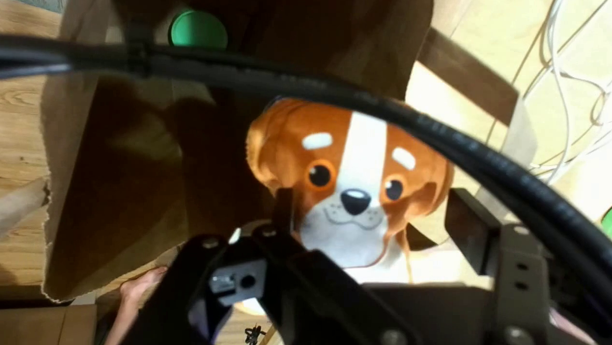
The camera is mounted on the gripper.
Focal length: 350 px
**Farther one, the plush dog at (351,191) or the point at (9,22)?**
The point at (9,22)

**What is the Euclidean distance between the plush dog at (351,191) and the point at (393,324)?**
Around 6.4 cm

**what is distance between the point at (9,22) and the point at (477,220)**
Around 109.2 cm

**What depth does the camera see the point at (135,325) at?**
Around 8.1 cm

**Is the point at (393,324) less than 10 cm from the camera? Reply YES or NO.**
YES

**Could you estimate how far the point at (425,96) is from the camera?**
Around 26.3 cm

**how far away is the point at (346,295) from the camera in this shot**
Around 8.3 cm

